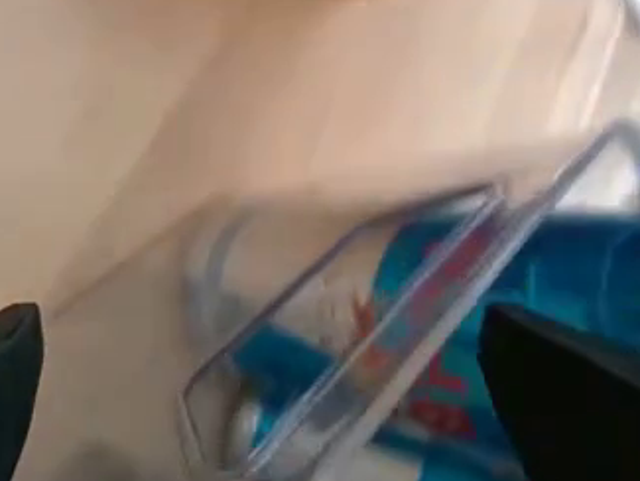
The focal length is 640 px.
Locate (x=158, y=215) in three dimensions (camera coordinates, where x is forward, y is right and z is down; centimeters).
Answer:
(18.0, -4.7, -0.7)

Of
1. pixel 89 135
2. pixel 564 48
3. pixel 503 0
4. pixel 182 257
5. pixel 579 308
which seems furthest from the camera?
pixel 564 48

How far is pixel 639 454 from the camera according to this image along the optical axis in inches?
3.33

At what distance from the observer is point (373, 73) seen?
25.4cm

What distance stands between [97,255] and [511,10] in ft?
0.855

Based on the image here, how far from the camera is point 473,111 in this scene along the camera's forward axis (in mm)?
314

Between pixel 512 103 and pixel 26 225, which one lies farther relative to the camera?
pixel 512 103

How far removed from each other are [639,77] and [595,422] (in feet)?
1.481

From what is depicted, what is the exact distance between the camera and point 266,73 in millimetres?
211

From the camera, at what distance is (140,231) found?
0.576ft

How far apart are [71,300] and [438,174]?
18.0 centimetres

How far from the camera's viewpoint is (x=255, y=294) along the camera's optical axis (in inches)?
7.90

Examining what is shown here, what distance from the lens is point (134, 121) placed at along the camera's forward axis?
0.567 feet

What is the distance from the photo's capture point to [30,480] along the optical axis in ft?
0.503

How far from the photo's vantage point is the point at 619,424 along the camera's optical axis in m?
0.087

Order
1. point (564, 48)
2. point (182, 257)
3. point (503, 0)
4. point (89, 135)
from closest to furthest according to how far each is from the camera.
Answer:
1. point (89, 135)
2. point (182, 257)
3. point (503, 0)
4. point (564, 48)

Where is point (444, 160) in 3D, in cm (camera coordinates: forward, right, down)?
(29.5, 5.3, -3.5)

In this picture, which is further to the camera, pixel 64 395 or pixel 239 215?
pixel 239 215

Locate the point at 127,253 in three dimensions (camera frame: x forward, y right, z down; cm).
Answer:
(17.2, -5.4, 0.4)

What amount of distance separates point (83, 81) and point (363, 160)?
0.120 metres

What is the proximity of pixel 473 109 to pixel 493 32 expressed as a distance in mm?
43

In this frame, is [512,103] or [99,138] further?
[512,103]

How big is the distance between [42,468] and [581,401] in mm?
128
